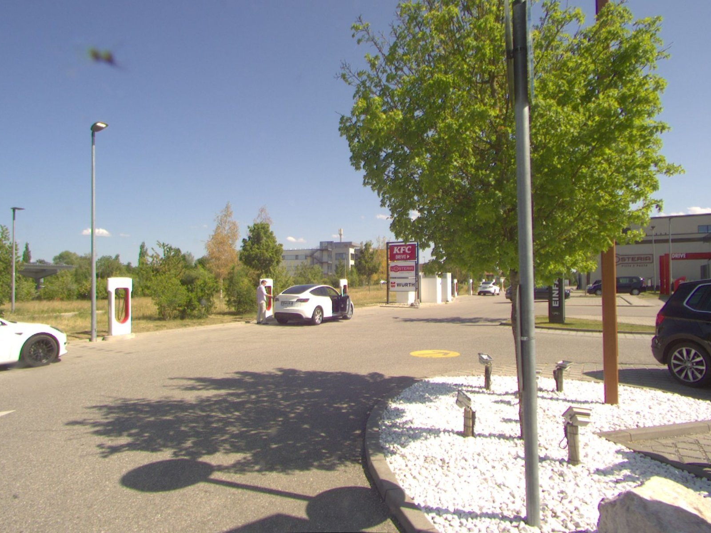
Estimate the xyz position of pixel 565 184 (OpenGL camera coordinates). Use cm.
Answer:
(140, 53, -297)

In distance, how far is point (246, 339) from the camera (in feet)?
42.5

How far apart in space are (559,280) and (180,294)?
16625 millimetres

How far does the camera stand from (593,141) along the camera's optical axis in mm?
3014

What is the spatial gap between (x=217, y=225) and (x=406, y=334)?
95.4 ft

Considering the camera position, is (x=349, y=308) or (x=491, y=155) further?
(x=349, y=308)

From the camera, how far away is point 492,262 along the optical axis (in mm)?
3676

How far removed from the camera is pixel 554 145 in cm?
302

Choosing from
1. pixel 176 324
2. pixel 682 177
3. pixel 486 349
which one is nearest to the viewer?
pixel 682 177

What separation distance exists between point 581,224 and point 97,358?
33.0 feet

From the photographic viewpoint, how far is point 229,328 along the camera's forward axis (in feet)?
52.8

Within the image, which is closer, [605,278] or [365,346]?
[605,278]

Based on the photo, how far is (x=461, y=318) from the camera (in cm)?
1940

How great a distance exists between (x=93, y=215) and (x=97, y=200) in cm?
53

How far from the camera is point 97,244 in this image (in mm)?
12630

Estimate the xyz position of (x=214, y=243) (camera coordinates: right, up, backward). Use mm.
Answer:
(-12821, 2020, -39121)

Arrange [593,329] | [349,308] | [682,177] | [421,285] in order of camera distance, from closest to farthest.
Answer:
1. [682,177]
2. [593,329]
3. [349,308]
4. [421,285]

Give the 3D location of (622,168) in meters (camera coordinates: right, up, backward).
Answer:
(2.02, 0.71, -3.40)

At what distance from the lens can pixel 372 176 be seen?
3717 mm

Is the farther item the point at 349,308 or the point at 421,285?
the point at 421,285

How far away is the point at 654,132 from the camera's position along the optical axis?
9.43 feet

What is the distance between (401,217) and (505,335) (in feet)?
30.5

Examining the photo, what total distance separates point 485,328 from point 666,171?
12.0 metres
